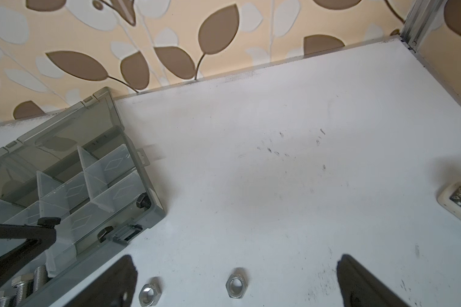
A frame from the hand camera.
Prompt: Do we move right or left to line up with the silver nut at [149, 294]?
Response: left

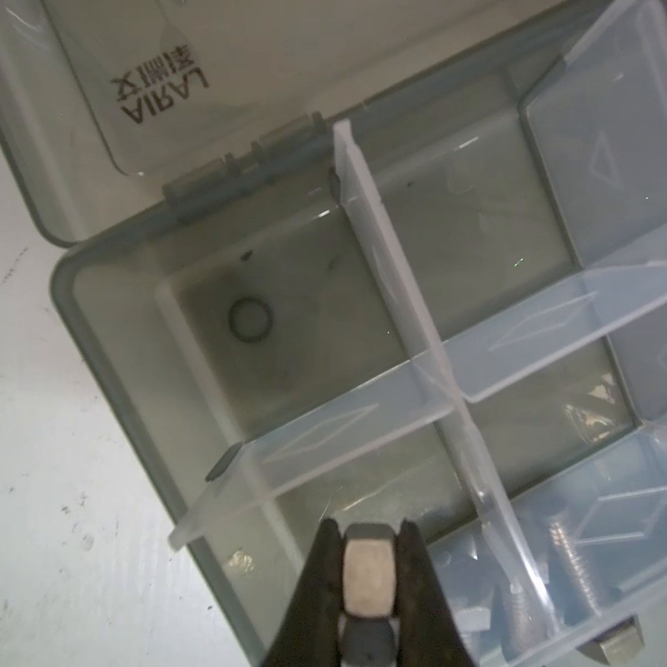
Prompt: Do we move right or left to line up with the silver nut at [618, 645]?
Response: right

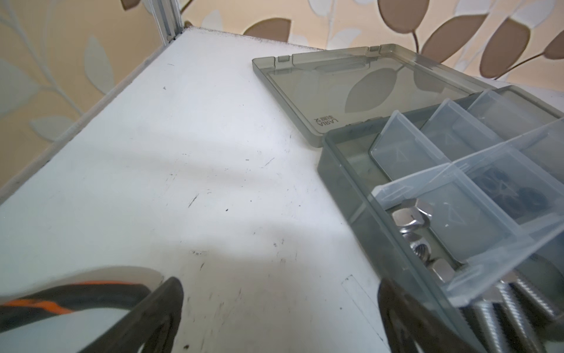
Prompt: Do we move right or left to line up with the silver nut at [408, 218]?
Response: right

